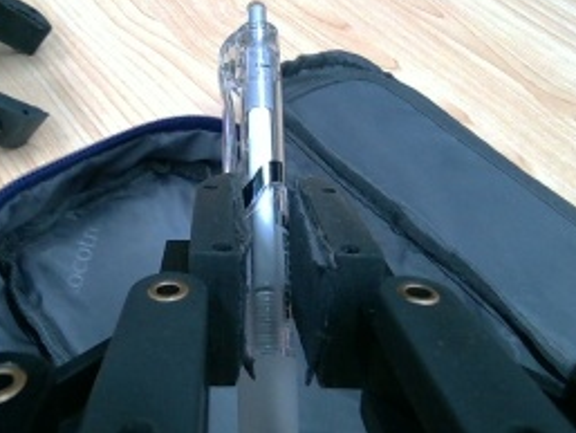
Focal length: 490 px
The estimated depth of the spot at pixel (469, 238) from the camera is 18.6 centimetres.
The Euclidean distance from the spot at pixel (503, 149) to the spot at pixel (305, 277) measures 21.0 centimetres.
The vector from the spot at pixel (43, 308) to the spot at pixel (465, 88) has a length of 24.2 centimetres.
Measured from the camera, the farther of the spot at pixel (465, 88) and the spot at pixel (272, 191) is the spot at pixel (465, 88).
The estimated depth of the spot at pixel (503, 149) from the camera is 26.1 centimetres.
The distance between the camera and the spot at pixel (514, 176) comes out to 23.0 centimetres.
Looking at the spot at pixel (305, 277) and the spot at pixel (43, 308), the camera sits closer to the spot at pixel (305, 277).
